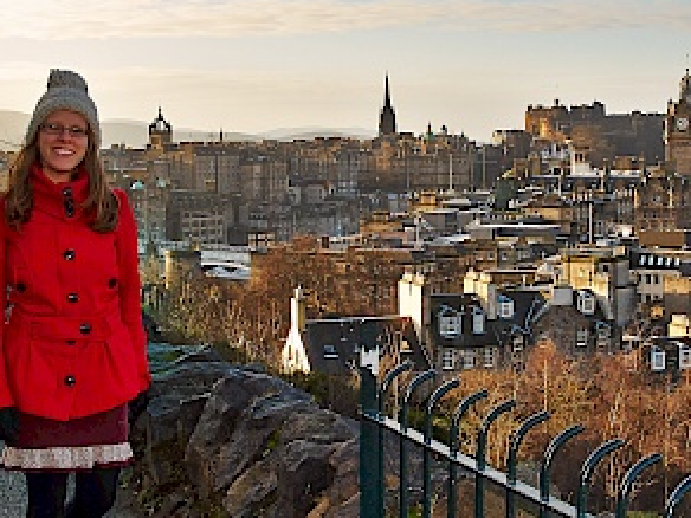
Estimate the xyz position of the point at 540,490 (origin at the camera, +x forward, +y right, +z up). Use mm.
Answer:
(3185, 475, -563)

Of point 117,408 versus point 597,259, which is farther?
point 597,259

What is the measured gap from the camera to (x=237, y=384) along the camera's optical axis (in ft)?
20.9

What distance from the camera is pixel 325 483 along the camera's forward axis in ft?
16.9

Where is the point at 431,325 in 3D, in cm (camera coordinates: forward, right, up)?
(6301, 417, -319)

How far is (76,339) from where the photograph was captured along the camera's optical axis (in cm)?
431

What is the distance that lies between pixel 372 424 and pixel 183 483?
2.40 m

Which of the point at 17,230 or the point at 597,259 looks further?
the point at 597,259

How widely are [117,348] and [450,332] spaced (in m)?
57.5

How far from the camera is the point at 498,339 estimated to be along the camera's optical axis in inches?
2435

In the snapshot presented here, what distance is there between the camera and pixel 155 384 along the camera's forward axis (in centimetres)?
697

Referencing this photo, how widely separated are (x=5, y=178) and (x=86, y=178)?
0.30 m

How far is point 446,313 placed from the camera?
62.5 meters

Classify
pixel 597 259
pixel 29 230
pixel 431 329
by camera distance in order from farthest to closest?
pixel 597 259, pixel 431 329, pixel 29 230

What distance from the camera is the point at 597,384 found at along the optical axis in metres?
45.5

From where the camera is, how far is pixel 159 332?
379 inches

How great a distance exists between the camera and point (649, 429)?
38.1m

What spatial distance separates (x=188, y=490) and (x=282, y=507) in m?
1.20

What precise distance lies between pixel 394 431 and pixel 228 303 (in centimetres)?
5740

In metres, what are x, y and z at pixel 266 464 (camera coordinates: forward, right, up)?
(5.62, -0.34, -0.88)

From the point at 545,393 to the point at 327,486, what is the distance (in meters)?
28.5

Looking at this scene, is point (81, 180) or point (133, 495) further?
point (133, 495)

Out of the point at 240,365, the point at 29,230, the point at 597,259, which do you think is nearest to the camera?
the point at 29,230
